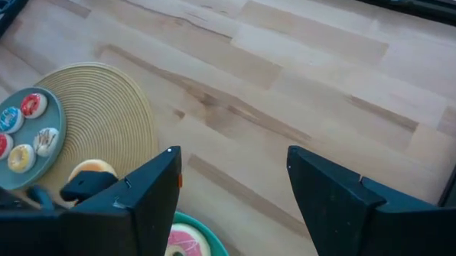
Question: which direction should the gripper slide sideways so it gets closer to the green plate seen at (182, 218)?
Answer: left

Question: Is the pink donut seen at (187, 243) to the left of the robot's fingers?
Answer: Yes.

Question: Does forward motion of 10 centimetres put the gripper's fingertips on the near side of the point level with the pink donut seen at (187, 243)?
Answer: Yes.

